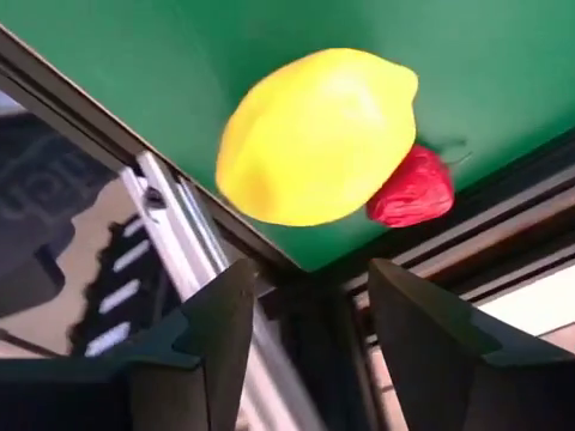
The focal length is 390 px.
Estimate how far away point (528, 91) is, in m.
0.16
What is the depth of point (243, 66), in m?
0.15
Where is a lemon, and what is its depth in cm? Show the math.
Position in the image: (316, 134)
Edge pixels: (251, 215), (381, 59)
Size in the image = √((381 − 251)² + (215 − 59)²) = 203 px
True size ≈ 6.6 cm
Distance from the camera = focal length × true size / size in the image = 390 × 6.6 / 203 = 12.7 cm
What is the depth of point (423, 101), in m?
0.16
